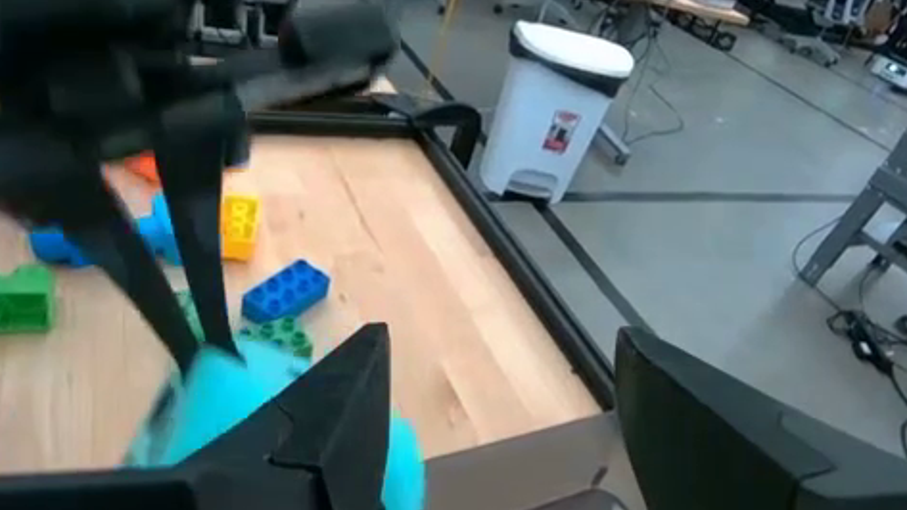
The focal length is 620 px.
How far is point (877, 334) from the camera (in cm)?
231.0
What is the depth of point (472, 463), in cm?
32.7
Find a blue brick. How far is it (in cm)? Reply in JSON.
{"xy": [290, 290], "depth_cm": 46.6}
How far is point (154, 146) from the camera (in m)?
0.18
